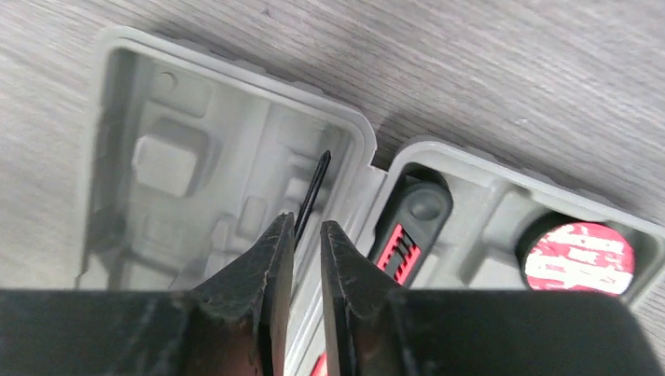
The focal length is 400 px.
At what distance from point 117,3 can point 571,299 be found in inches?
8.02

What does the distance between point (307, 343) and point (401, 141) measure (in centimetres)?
11.5

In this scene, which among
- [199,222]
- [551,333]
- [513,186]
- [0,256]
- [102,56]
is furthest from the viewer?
[0,256]

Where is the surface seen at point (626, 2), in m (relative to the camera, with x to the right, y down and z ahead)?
(0.112, -0.071, 0.156)

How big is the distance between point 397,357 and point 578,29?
17.3 centimetres

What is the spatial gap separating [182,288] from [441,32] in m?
0.177

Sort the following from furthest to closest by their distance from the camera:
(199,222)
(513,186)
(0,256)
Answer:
(0,256)
(199,222)
(513,186)

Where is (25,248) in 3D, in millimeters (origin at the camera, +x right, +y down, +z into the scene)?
(-185, 37, 233)

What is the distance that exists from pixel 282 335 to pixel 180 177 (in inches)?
4.04

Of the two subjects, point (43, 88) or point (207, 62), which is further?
point (43, 88)

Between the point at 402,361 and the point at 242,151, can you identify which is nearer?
the point at 402,361

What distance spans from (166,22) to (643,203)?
22.8 centimetres

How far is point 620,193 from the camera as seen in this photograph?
7.29 inches

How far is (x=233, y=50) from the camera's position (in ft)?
0.583

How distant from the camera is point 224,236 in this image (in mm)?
204

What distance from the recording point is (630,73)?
0.166 metres

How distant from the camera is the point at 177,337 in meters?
0.034

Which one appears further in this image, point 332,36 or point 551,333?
point 332,36

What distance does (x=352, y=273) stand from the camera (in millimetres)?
91

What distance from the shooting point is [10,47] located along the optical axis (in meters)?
0.186

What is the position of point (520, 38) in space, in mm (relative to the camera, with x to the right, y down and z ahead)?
(76, -60, 165)

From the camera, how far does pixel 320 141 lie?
183mm

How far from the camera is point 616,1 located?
0.513 feet
